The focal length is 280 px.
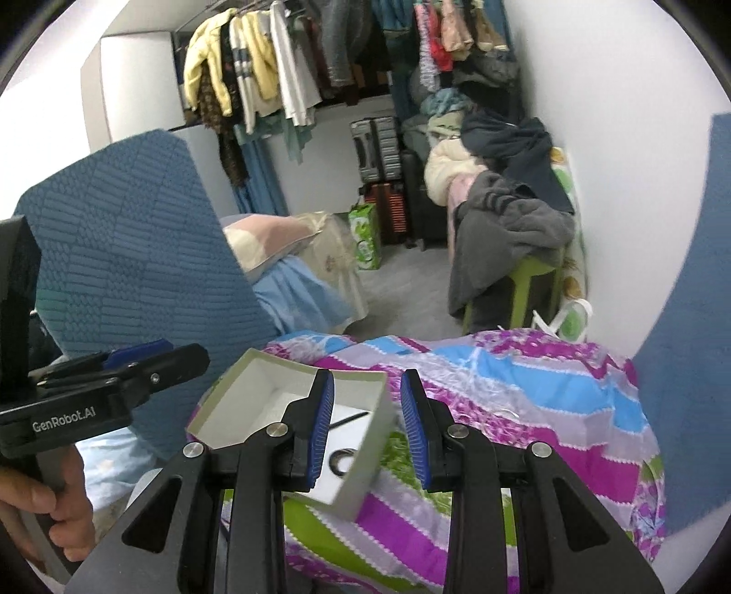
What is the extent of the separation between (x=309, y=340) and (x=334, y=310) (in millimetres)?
246

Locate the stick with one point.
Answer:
[350, 418]

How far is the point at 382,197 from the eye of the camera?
160.6cm

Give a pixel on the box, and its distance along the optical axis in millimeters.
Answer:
(366, 448), 280 millimeters

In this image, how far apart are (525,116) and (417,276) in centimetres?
108.2

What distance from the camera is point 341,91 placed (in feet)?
5.292

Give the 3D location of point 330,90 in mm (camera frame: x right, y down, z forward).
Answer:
(-237, -1537, 1568)

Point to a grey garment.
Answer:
(507, 229)

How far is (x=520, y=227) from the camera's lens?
2.038ft

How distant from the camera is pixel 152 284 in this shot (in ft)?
1.059

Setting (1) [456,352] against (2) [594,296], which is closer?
(1) [456,352]

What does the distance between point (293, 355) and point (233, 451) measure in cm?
43.4

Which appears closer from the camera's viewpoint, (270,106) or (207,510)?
(207,510)

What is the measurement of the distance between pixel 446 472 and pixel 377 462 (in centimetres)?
30.4

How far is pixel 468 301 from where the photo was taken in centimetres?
93.3

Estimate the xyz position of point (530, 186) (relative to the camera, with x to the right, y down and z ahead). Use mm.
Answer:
(507, -359, 686)

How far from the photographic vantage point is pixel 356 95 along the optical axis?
5.276ft

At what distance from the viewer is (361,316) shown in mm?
1070

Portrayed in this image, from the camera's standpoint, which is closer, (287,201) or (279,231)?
(279,231)

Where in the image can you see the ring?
[339, 456]

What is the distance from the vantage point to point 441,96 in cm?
114.4
